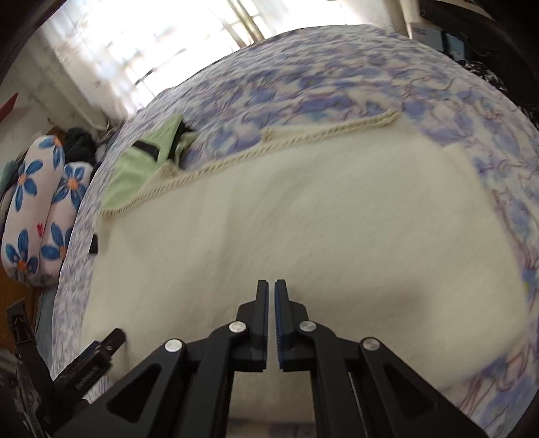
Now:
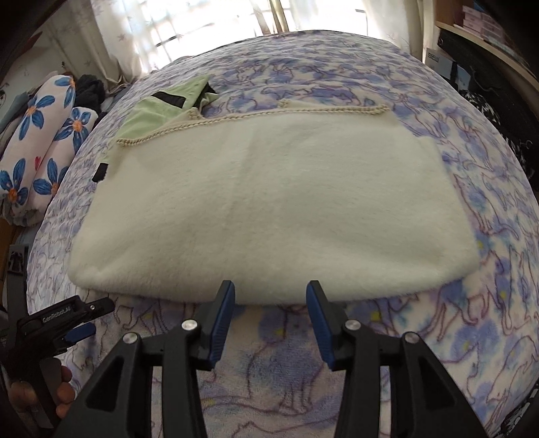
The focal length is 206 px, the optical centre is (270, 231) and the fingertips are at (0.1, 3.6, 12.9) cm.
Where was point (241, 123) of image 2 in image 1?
[218, 177]
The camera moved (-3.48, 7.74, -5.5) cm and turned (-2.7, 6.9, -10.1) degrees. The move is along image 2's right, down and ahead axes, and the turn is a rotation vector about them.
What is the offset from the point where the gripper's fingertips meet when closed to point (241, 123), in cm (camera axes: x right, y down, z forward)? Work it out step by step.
Match in image 1: (218, 177)
Lens distortion: noticeable, but triangulation still works here
Corrected for the turn = (218, 177) rotated by (2.7, -6.9, 10.1) degrees = (202, 153)
Shift in x = 202 - 241 = -39 px
Pixels from centre = 202 - 270 = -68 px
Depth = (focal length · move right - pixels from centre · move ahead) / shift = (206 · (-3.48) - (-68) · (-5.5)) / (-39) = (-716.88 - 374) / (-39) = -1090.88 / (-39) = 28.0 cm
Right of the camera ≈ -4.4 cm
Down from the camera ≈ -16.4 cm
Offset = (right, down, depth) - fingertips = (-4.4, -16.4, 28.0) - (0.1, 3.6, 12.9) = (-4.5, -20.0, 15.1) cm
Would closing now pinch that exact spot? no
